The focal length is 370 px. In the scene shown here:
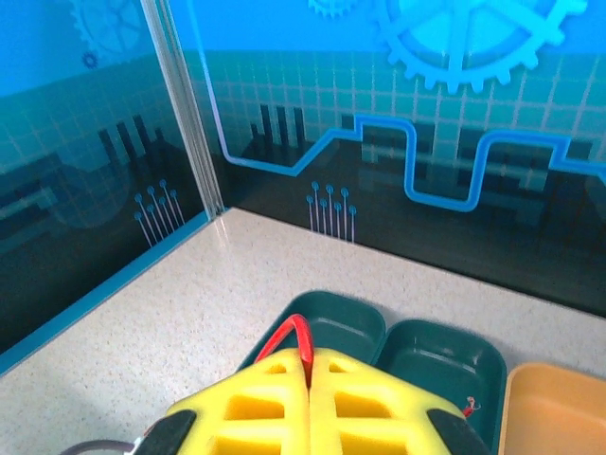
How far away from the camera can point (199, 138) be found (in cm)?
93.4

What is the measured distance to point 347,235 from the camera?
0.843 meters

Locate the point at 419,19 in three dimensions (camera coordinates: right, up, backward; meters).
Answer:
(0.170, 0.311, -0.539)

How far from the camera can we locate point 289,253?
834mm

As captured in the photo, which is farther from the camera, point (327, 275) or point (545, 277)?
point (327, 275)

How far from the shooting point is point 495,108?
54.6 cm

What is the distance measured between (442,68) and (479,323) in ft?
1.375

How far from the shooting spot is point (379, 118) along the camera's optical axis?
0.656 meters

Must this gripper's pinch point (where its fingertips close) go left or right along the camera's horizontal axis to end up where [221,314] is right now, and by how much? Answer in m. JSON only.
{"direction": "left", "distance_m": 0.161}

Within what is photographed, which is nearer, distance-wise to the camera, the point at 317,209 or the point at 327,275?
the point at 327,275

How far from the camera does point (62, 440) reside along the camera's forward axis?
1.765ft

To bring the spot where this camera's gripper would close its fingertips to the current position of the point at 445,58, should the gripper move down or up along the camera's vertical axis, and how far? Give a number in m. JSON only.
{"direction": "up", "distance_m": 0.292}

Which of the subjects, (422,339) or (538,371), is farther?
(422,339)

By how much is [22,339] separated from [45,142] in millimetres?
388

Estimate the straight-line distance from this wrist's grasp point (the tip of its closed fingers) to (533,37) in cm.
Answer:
56.4

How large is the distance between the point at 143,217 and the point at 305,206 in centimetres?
38.9

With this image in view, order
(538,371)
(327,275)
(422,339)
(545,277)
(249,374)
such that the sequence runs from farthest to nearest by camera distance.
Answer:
1. (327,275)
2. (545,277)
3. (422,339)
4. (538,371)
5. (249,374)

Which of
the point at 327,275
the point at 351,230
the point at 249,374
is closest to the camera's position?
the point at 249,374

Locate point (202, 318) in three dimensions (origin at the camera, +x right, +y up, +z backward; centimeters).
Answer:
(-19.5, -16.7, -70.5)

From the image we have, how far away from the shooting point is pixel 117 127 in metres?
0.777

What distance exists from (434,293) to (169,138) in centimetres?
69.2

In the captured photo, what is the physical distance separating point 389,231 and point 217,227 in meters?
0.440

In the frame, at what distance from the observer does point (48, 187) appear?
69.3cm

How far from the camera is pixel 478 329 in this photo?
0.619 meters

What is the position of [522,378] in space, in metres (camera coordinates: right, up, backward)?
(0.293, -0.198, -0.494)

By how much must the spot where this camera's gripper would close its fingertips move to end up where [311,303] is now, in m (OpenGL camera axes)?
(0.012, -0.091, -0.550)
